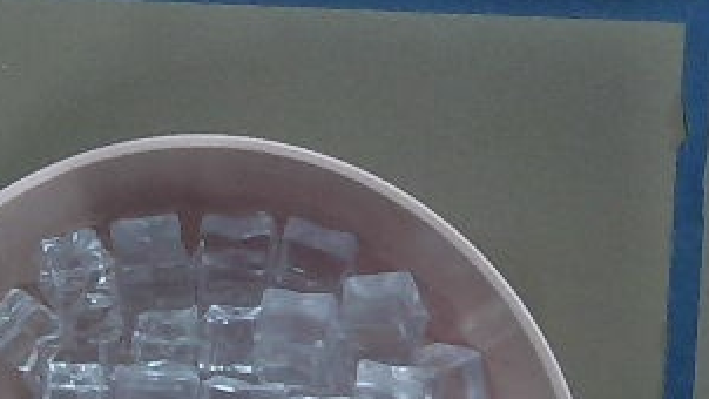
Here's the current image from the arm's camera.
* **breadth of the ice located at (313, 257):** 2.3 centimeters
